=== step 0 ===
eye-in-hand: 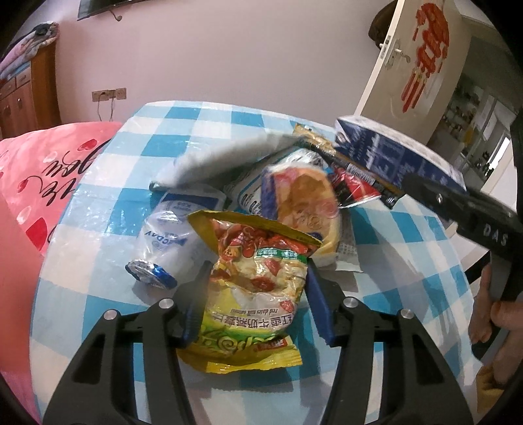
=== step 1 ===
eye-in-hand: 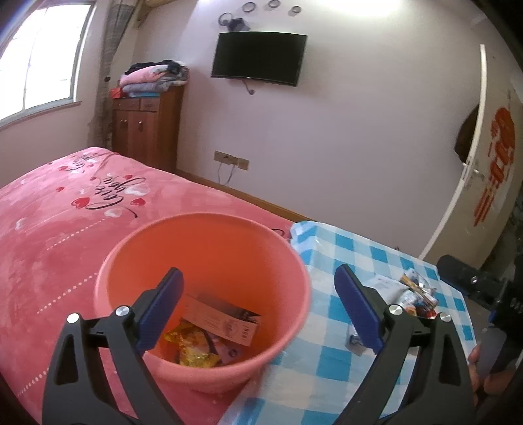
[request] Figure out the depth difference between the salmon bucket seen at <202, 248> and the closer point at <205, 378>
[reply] Around 7.4 inches
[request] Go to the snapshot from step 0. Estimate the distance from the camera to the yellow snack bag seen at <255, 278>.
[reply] Around 3.9 inches
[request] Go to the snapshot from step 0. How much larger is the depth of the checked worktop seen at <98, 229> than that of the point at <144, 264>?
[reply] Around 1.0 inches
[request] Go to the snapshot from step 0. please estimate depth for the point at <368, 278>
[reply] Around 6.6 inches
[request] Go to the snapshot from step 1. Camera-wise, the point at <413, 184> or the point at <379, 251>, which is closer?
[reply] The point at <379, 251>
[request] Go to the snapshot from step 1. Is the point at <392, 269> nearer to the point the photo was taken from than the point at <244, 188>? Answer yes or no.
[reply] Yes
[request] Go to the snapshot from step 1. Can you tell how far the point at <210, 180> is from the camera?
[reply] Around 74.4 inches
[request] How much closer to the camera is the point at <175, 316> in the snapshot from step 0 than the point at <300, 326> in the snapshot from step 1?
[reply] 3.1 inches
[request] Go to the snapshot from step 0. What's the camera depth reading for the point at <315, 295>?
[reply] Around 3.6 inches
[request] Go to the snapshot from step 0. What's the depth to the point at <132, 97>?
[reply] Around 41.8 inches
